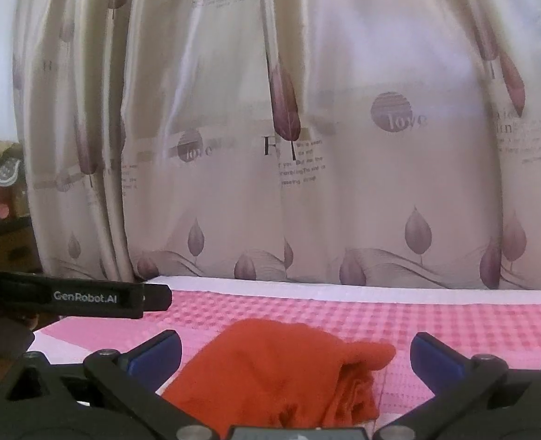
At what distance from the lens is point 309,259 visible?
0.70 metres

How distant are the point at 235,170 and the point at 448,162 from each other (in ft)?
1.45

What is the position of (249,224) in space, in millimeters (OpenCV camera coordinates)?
(-47, 9, 768)

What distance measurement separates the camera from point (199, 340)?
0.50 m

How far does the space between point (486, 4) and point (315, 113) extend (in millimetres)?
413

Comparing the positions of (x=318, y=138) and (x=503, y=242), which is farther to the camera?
(x=318, y=138)

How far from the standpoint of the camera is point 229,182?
76.9 cm

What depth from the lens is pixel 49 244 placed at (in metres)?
1.01

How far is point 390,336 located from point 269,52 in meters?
0.53

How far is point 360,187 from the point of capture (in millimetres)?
644

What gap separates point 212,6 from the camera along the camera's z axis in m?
0.71

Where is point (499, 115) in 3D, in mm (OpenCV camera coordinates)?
(376, -185, 466)

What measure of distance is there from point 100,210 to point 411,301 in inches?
31.01

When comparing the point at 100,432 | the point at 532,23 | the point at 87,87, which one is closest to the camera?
the point at 100,432

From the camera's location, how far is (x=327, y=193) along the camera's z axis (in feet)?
2.20

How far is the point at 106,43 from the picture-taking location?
2.517 feet

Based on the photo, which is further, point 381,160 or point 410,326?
point 381,160

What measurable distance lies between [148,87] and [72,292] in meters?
0.72

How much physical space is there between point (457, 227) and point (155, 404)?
0.63 metres

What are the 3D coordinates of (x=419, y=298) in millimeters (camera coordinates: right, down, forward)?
(261, 136, 557)

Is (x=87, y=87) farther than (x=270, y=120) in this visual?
Yes

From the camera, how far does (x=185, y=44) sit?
73.7 cm

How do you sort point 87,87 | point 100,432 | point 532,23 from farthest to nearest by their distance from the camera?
point 87,87 → point 532,23 → point 100,432
